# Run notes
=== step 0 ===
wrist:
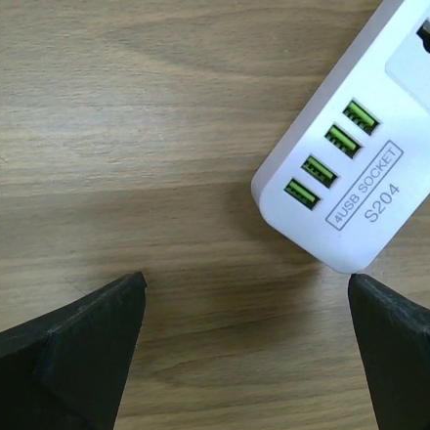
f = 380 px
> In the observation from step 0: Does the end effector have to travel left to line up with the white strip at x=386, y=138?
nope
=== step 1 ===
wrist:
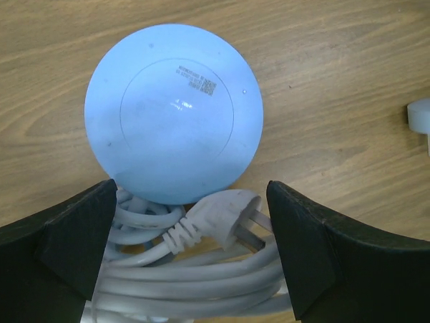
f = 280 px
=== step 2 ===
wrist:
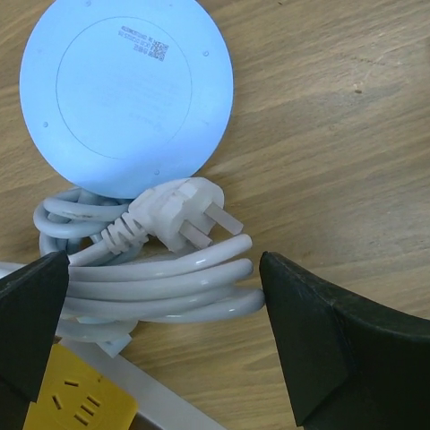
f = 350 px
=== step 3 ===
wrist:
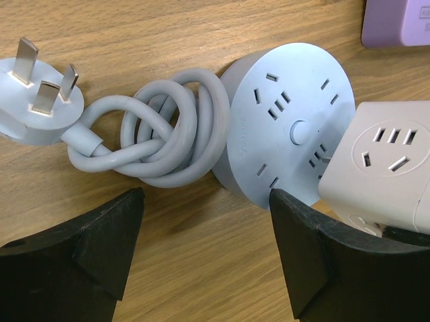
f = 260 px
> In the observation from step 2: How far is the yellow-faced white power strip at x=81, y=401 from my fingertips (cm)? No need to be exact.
9 centimeters
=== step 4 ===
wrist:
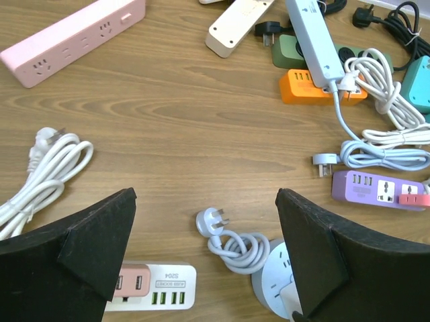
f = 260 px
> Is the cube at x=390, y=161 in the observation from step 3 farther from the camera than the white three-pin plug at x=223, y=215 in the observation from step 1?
nope
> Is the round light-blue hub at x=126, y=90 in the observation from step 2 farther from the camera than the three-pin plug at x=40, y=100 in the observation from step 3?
yep
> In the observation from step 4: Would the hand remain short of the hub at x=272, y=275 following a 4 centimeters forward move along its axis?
nope
